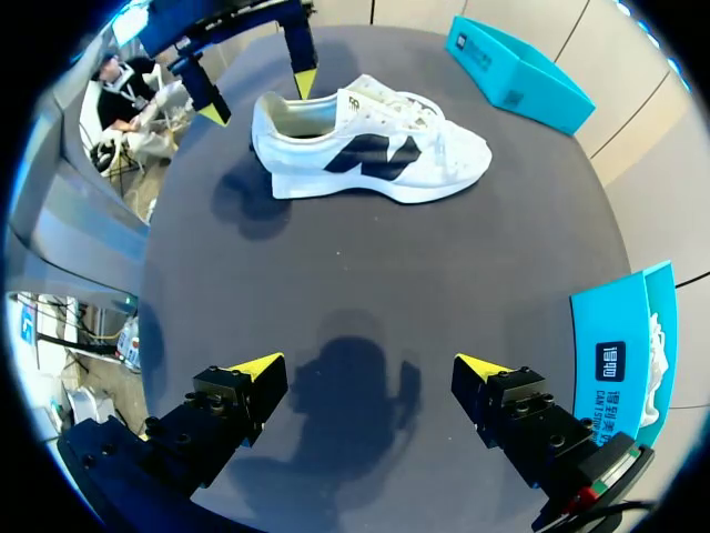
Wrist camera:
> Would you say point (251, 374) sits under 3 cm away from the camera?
No.
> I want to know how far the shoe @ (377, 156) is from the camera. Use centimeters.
21.0 cm.
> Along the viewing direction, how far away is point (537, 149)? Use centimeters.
33.4 cm.
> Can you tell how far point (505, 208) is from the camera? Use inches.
11.2 in.
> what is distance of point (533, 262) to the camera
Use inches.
10.5 in.
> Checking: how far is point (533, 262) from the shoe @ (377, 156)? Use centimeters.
24.5 cm.
